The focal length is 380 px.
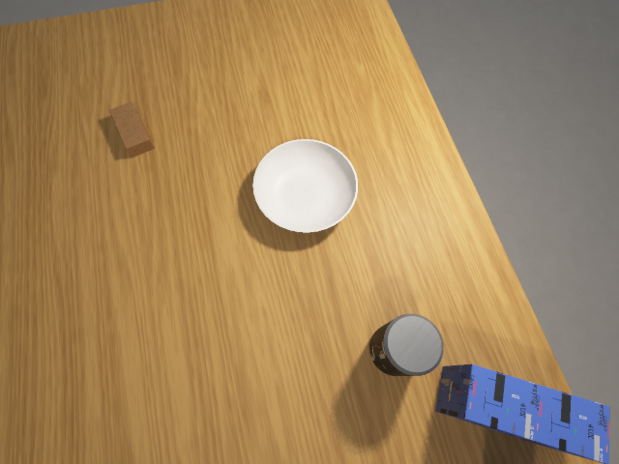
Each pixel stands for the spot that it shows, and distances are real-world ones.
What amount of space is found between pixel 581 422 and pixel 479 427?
0.129 m

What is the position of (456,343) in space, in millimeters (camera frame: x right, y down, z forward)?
(221, 168, 566)

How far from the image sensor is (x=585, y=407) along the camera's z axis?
1.456 ft

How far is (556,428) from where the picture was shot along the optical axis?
0.435 meters

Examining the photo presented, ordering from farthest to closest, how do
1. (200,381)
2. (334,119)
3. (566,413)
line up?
(334,119)
(200,381)
(566,413)

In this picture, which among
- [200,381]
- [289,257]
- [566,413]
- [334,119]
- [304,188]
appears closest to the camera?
[566,413]

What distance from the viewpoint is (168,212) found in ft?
2.073

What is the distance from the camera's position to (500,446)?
1.698ft

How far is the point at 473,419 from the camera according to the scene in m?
0.436

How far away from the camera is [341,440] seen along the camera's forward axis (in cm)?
51.5

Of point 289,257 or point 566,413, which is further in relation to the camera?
point 289,257

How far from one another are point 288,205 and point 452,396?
0.372 m

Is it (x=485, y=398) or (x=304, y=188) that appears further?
(x=304, y=188)

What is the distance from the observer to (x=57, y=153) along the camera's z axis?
26.28 inches

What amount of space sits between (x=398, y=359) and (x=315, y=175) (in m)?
0.341

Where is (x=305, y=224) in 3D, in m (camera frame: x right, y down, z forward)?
(-0.007, -0.012, 0.615)

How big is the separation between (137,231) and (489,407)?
0.565 m

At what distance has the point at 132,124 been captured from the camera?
660mm

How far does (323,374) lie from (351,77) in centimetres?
55.5

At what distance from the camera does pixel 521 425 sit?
0.435 meters

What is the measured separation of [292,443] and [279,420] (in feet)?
0.113

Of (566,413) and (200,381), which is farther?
(200,381)

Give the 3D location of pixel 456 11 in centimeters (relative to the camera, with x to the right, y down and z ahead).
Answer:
(82.7, -123.9, 210.4)
